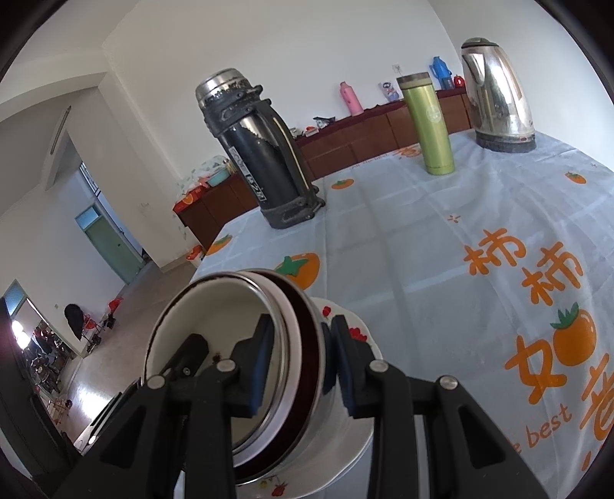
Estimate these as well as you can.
The camera sees pixel (492, 184) at a depth of 10 inches.
The 3D distance between pixel (293, 225) and the plate at (355, 441) comes to 15 inches.
The front-to-back separation from the plate at (355, 441) back to pixel (145, 209) is 109 inches.
Judging by eye, pixel (378, 375) is 3 inches from the camera.
